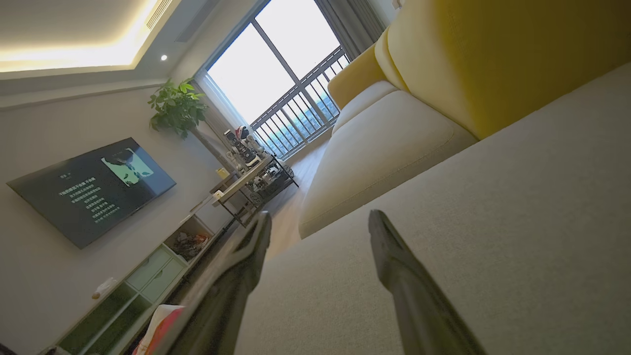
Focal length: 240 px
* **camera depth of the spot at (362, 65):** 258 centimetres
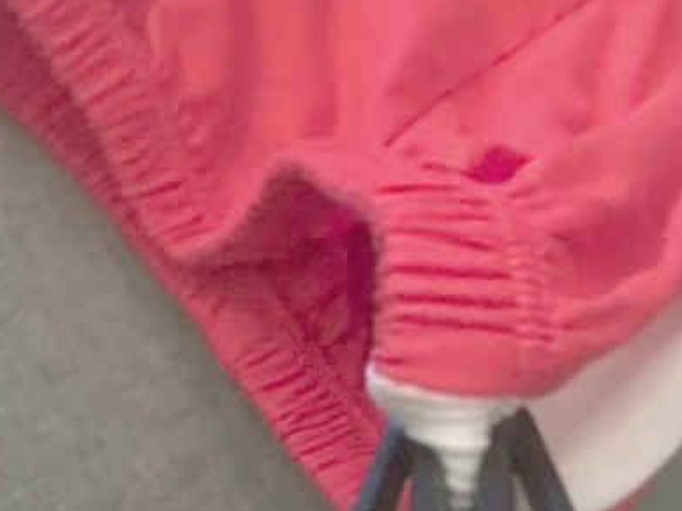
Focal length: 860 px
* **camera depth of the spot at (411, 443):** 9 centimetres
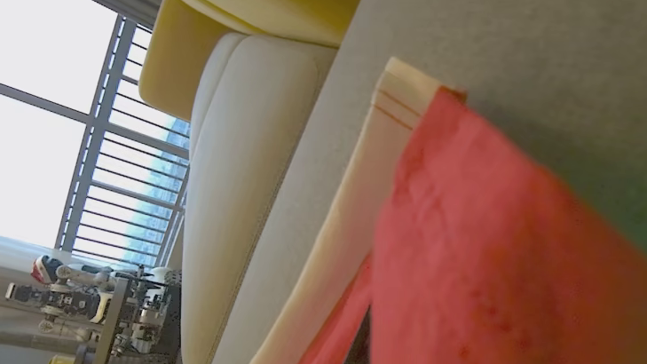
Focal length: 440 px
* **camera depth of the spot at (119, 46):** 370 centimetres
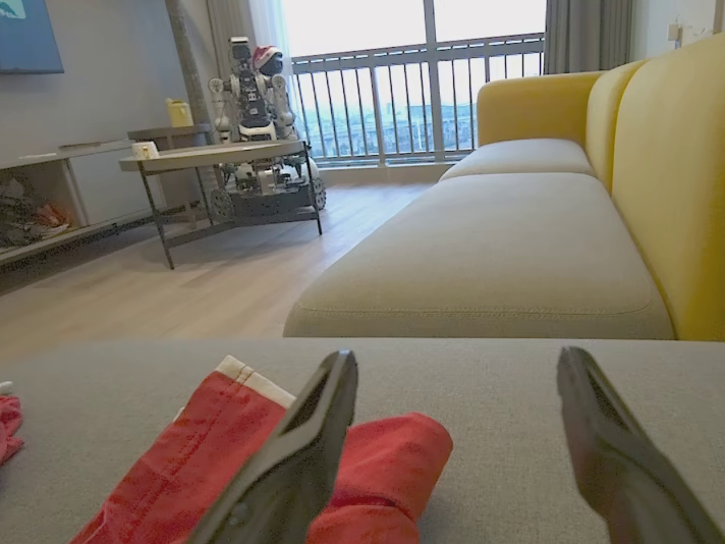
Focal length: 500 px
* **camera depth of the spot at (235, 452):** 27 centimetres
